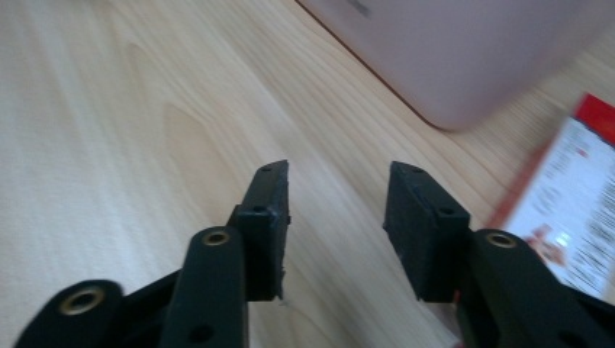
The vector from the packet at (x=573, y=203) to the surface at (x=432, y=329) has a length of 88 millimetres.
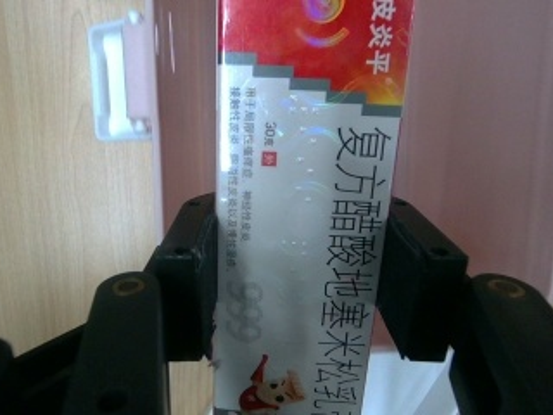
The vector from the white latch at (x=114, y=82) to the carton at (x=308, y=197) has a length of 108 millimetres.
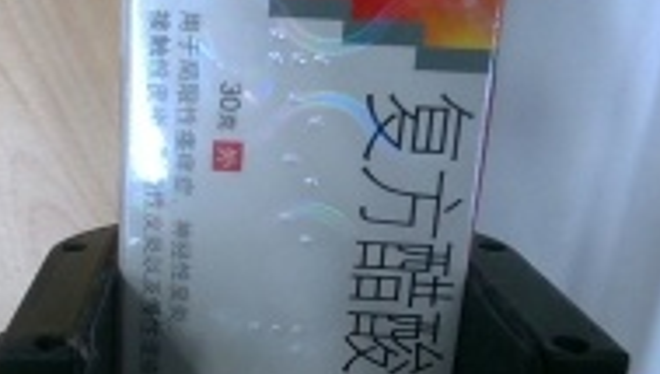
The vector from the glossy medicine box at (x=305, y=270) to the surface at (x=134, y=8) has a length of 31 millimetres.
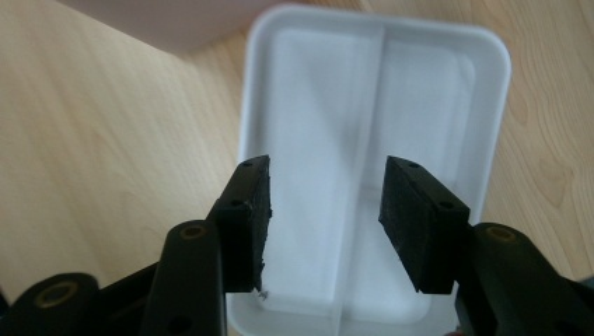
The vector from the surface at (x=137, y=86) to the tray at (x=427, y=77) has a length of 202 millimetres.
